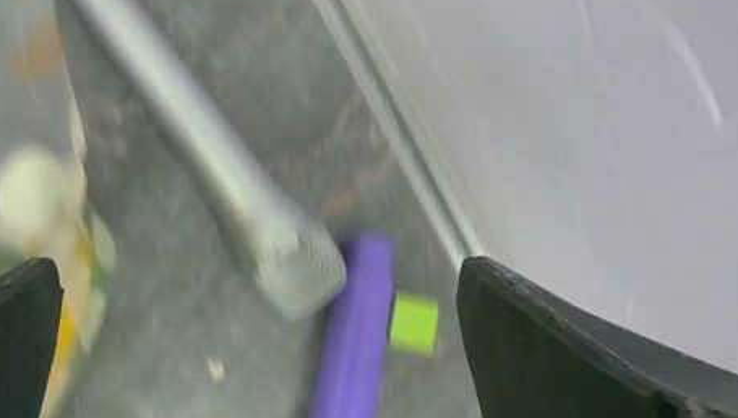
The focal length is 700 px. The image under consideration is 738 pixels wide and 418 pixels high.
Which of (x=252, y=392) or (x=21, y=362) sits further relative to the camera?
(x=252, y=392)

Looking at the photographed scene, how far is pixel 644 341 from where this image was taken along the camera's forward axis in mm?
105

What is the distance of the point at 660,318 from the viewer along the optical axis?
35.7cm

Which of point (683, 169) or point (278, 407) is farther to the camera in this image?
point (278, 407)

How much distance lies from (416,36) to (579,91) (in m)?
0.120

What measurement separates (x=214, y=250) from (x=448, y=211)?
141 millimetres

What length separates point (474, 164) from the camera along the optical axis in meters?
0.428

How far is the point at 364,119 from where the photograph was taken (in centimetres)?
41.9

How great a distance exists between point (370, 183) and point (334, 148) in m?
0.029

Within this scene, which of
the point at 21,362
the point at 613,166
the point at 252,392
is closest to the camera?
the point at 21,362

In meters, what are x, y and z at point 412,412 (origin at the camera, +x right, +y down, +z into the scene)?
(0.022, 0.111, 0.393)

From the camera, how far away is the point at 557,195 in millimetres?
382

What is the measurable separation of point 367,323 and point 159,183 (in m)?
0.134

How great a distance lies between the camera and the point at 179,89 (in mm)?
355

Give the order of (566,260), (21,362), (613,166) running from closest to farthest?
(21,362) < (613,166) < (566,260)

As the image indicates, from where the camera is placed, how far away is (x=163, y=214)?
368mm

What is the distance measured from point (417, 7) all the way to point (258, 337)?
0.208 metres

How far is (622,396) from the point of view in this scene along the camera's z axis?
0.088 metres

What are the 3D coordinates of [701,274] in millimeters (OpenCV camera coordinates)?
(141, 28, 325)

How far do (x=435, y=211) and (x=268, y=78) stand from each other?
0.125 m

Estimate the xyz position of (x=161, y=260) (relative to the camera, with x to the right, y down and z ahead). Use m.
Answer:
(-0.111, 0.027, 0.364)

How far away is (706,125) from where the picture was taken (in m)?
0.291

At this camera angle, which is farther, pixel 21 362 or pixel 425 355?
pixel 425 355
